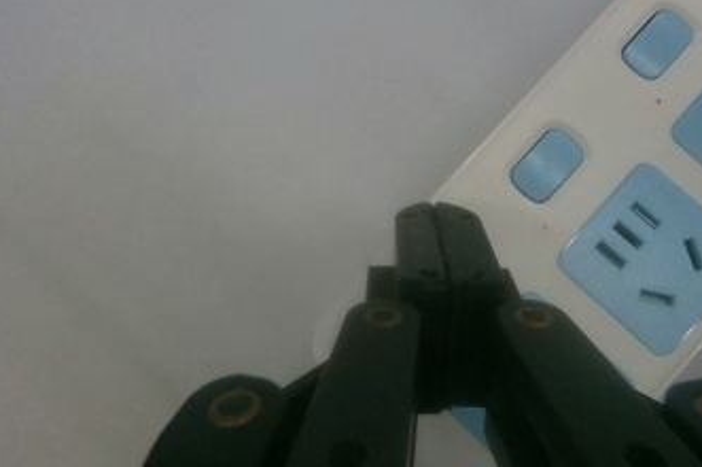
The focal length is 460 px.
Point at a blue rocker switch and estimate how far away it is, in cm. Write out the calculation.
Location: (546, 162)
Edge pixels: (520, 192), (574, 138)
Size in pixels = sqrt((574 - 520)**2 + (192 - 138)**2) = 76 px
Actual size ~ 1.9 cm
Depth = focal length * actual size / size in pixels = 460 * 1.9 / 76 = 11.5 cm
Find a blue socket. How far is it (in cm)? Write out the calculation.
Location: (654, 257)
Edge pixels: (608, 311), (698, 207)
Size in pixels = sqrt((698 - 608)**2 + (311 - 207)**2) = 138 px
Actual size ~ 3.4 cm
Depth = focal length * actual size / size in pixels = 460 * 3.4 / 138 = 11.3 cm
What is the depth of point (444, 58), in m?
0.148
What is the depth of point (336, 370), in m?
0.060
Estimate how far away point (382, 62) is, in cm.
14.8
